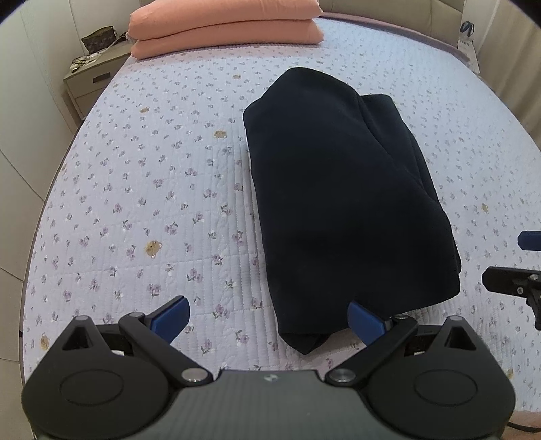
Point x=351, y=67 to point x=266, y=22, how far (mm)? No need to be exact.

~303 mm

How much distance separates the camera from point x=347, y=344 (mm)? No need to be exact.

~242 mm

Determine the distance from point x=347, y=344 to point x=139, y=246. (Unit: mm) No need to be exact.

~267 mm

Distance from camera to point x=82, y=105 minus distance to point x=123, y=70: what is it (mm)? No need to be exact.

~531 mm

